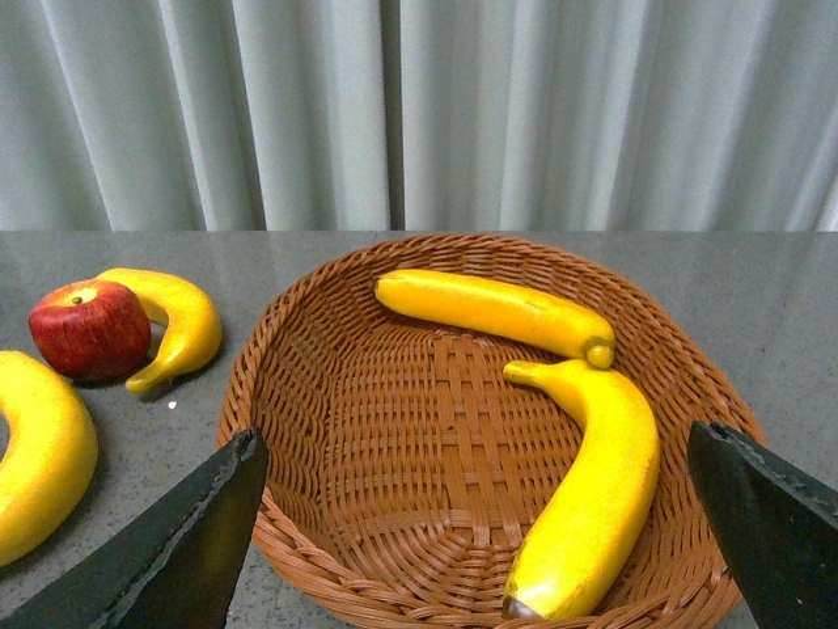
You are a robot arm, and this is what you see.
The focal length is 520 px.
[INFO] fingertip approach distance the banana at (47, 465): 11.4 cm
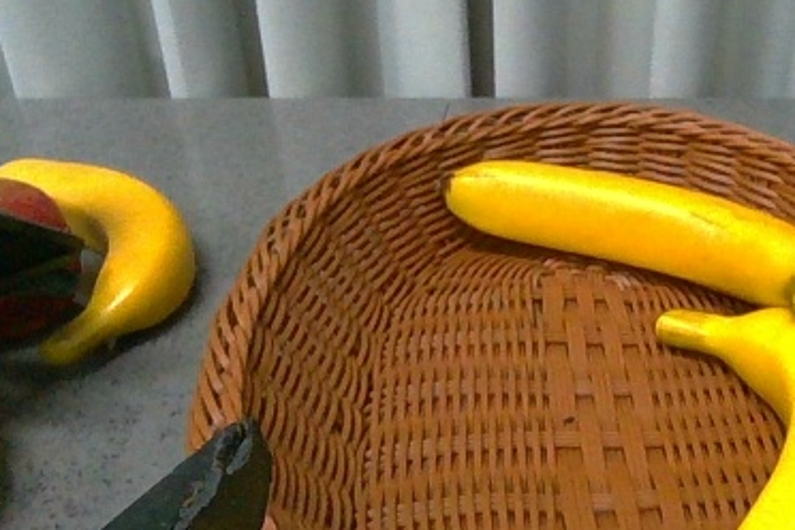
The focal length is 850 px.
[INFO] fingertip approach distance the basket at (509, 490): 13.2 cm
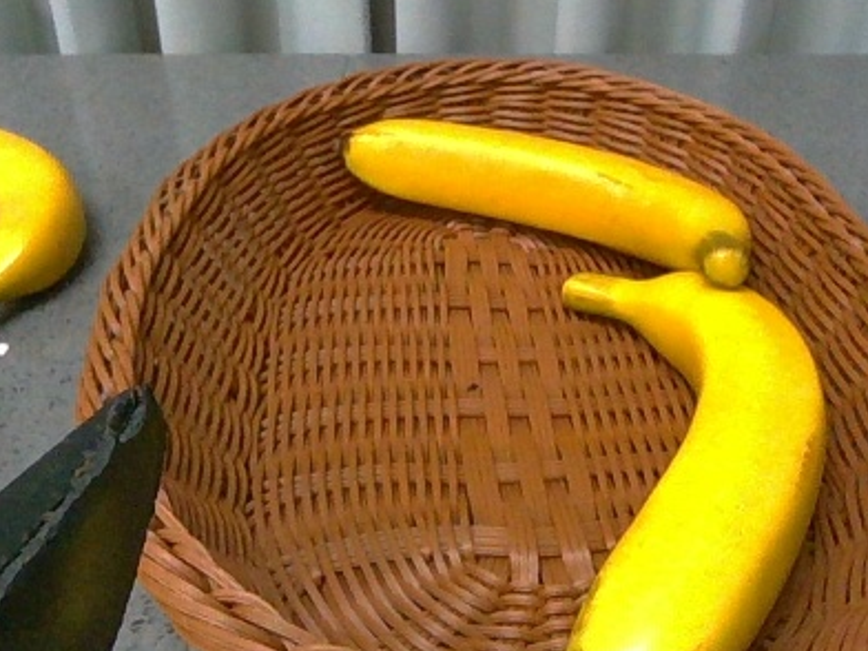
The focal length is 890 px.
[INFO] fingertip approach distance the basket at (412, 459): 13.3 cm
